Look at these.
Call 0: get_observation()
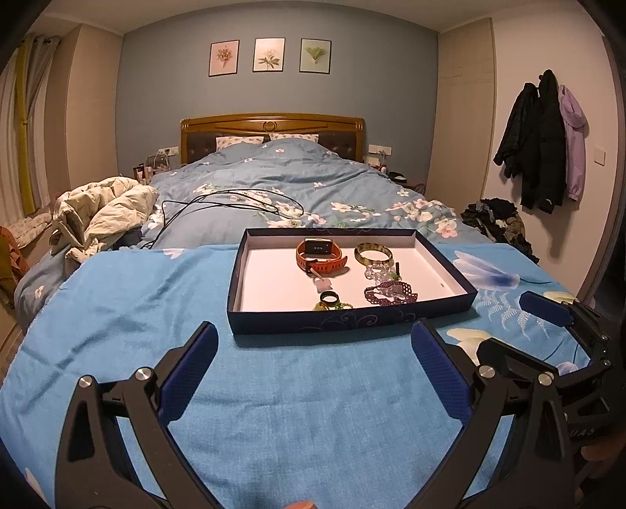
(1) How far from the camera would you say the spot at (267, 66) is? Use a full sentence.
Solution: The spot at (267, 66) sits 177.2 centimetres from the camera.
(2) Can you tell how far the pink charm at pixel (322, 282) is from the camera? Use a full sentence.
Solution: From the lens, the pink charm at pixel (322, 282) is about 29.8 centimetres away.
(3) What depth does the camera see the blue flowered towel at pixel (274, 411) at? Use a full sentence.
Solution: The z-distance from the camera to the blue flowered towel at pixel (274, 411) is 15.7 centimetres.
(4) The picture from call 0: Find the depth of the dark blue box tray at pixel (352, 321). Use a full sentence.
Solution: The camera depth at the dark blue box tray at pixel (352, 321) is 23.6 centimetres.
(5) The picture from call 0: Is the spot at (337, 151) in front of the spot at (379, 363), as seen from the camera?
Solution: No.
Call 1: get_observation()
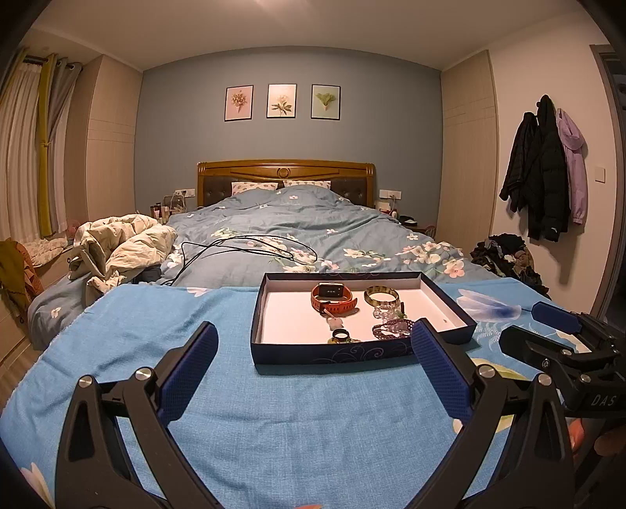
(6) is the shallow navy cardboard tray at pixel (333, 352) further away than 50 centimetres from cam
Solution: No.
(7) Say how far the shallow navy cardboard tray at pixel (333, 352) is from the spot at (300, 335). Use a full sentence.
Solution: The estimated distance from the spot at (300, 335) to the shallow navy cardboard tray at pixel (333, 352) is 6.7 centimetres.
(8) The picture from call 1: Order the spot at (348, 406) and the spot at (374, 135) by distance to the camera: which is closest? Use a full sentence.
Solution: Of the spot at (348, 406) and the spot at (374, 135), nearest the camera position is the spot at (348, 406).
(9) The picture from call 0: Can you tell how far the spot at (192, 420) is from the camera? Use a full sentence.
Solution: The distance between the lens and the spot at (192, 420) is 13.5 centimetres.
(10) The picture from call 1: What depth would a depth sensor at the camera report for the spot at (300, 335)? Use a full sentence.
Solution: Along the camera's viewing axis, the spot at (300, 335) is 30.4 centimetres out.
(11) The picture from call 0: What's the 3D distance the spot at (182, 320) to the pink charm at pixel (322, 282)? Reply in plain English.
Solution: Straight-line distance, the spot at (182, 320) to the pink charm at pixel (322, 282): 17.3 centimetres.
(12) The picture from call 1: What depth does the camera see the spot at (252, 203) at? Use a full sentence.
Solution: The image puts the spot at (252, 203) at a depth of 192.1 centimetres.
